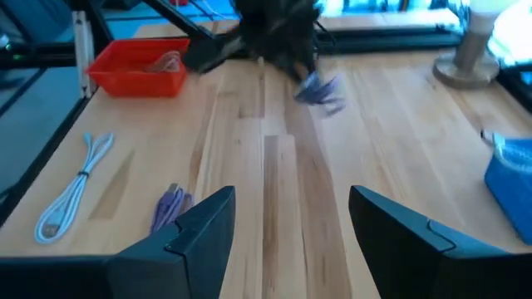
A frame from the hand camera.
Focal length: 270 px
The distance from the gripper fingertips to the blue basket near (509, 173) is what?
About 30.9cm

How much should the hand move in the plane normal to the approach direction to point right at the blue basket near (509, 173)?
24.9cm to the right / 7.1cm down

